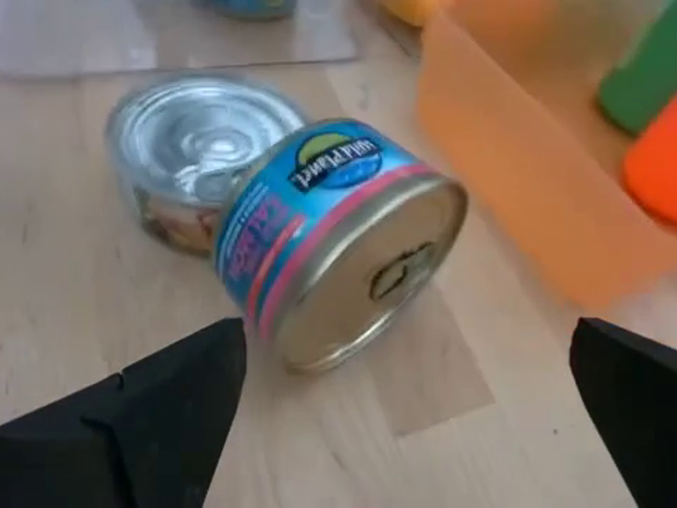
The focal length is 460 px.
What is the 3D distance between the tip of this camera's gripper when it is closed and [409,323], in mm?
94

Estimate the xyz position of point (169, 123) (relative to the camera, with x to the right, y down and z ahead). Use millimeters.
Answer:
(-70, -55, 196)

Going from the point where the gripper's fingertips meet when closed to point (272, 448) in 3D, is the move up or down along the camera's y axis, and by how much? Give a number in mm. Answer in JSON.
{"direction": "down", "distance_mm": 48}

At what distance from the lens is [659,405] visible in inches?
2.94

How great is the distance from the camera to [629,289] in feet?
0.64

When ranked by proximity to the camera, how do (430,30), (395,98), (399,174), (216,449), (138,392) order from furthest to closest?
(395,98), (430,30), (399,174), (216,449), (138,392)

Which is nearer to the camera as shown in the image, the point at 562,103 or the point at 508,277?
the point at 508,277

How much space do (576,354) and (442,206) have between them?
6.0 cm

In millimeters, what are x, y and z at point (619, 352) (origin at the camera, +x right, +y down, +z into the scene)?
(54, 19, 85)

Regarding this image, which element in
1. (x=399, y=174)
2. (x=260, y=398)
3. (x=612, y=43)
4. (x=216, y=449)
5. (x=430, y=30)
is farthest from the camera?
(x=612, y=43)

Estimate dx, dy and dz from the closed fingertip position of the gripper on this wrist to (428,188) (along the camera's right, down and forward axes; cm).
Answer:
(0.9, -3.8, 2.0)

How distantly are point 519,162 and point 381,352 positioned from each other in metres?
0.12

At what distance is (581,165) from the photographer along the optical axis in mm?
187

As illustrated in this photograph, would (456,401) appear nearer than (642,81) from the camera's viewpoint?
Yes

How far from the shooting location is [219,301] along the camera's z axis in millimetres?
189

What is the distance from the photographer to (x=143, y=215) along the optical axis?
190 millimetres

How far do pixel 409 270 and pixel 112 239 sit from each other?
0.12 metres

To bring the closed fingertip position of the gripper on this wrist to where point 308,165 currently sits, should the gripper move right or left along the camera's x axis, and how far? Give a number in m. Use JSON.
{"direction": "left", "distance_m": 0.025}

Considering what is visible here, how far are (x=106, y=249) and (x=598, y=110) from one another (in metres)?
0.35

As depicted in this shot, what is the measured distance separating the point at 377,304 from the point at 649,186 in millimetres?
219

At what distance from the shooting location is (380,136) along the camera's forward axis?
14.5 centimetres

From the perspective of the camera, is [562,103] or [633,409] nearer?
[633,409]

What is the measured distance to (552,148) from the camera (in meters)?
0.20

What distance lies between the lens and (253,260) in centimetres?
13.5

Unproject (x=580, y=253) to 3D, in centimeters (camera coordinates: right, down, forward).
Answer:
(11.2, 0.0, 20.5)

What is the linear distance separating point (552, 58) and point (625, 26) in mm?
76

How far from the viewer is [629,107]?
1.046 ft
